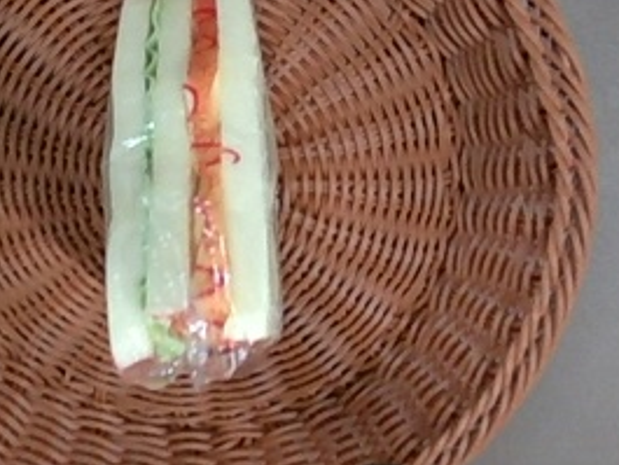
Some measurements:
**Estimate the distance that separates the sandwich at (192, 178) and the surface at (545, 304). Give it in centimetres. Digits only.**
13.8

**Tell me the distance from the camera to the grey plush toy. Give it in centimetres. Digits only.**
not in this picture

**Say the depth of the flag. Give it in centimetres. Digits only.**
can't see any flag

